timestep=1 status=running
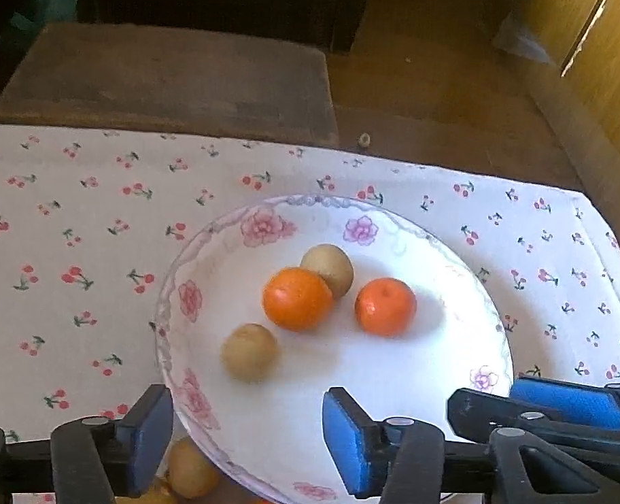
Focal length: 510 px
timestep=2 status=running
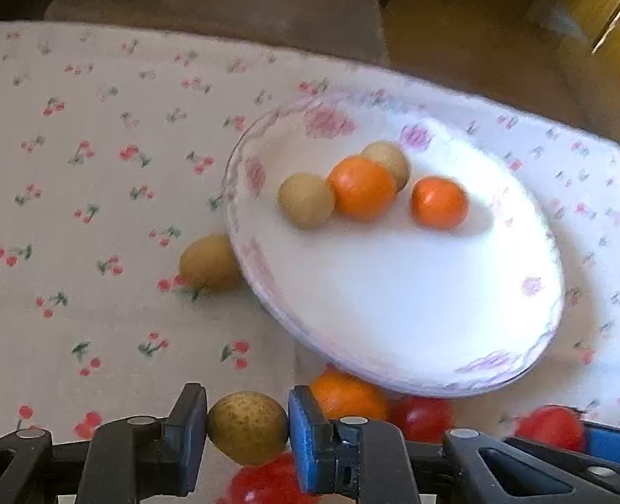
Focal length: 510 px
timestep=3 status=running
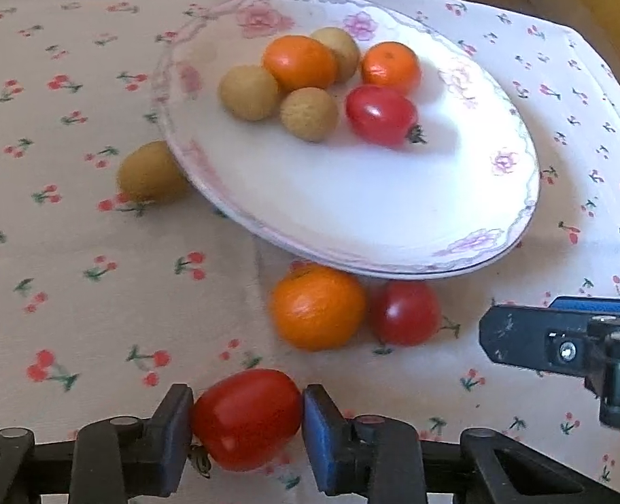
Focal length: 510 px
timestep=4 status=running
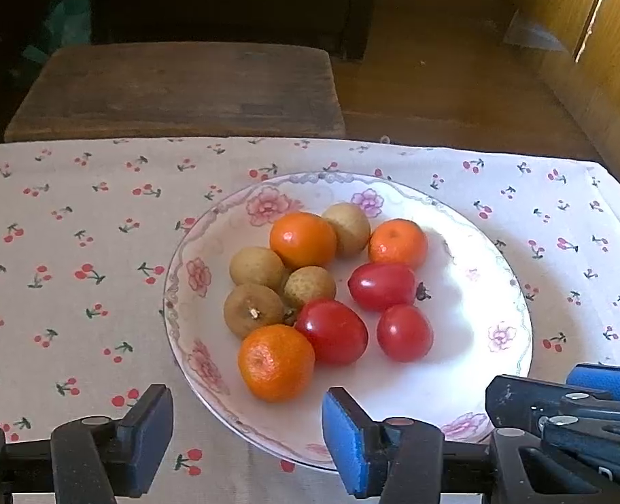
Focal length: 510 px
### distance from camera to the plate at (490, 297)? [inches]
10.5 inches

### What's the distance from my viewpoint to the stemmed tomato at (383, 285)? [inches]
10.0 inches

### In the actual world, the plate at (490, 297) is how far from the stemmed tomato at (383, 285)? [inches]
2.5 inches

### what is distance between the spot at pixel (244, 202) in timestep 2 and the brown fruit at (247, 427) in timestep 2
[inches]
4.9 inches

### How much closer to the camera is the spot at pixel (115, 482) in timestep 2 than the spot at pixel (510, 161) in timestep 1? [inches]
32.8 inches

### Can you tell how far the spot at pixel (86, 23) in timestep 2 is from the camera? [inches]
12.8 inches

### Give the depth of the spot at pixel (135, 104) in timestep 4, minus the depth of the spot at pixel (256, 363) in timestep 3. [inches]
7.9 inches

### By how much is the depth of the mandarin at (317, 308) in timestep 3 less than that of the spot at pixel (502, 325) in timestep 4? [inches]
3.1 inches

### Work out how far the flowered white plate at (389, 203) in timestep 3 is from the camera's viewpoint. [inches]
9.1 inches

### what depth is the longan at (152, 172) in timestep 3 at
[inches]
7.5 inches

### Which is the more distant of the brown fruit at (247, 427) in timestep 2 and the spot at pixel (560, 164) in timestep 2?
the spot at pixel (560, 164) in timestep 2

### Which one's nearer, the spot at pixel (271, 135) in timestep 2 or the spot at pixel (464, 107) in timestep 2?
the spot at pixel (271, 135) in timestep 2

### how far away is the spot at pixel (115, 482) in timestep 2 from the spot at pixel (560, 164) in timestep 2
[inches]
15.7 inches

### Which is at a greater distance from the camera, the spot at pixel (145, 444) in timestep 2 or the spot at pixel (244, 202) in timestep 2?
the spot at pixel (244, 202) in timestep 2

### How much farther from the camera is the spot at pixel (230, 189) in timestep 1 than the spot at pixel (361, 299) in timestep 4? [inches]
2.8 inches

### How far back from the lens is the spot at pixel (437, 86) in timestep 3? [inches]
10.8 inches

